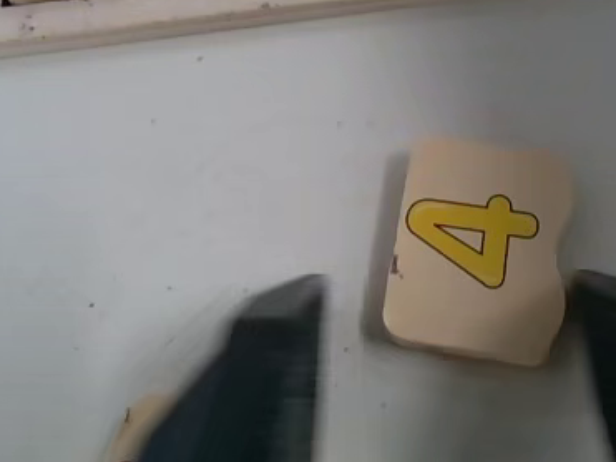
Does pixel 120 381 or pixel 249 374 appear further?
pixel 120 381

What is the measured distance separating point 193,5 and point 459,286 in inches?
2.89

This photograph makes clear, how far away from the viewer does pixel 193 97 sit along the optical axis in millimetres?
123

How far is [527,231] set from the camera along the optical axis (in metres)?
0.102

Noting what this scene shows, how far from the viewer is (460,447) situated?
9.5 cm

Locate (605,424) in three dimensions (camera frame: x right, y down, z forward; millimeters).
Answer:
(39, 25, 81)

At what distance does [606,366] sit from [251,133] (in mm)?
71

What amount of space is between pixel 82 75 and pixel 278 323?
7.4 cm

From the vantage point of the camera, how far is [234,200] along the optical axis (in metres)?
0.114

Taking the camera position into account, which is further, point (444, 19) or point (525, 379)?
point (444, 19)

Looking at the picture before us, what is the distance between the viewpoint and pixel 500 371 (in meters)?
0.099

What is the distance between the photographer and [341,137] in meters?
0.117

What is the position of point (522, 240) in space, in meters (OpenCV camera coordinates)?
(0.034, 0.001, 0.102)

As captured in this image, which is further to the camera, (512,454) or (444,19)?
(444,19)

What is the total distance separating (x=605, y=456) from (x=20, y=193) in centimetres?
10.4

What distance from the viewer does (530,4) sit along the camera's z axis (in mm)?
124

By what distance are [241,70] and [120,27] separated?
0.024 metres

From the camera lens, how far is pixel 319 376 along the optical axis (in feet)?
0.308

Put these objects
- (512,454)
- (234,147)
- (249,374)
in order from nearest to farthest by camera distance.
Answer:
1. (249,374)
2. (512,454)
3. (234,147)

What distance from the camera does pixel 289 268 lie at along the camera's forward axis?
0.108 metres

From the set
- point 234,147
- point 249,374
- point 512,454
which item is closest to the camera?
point 249,374

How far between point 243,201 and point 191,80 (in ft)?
0.089

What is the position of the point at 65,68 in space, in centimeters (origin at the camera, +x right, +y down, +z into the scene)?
(-4.5, -3.0, 12.7)
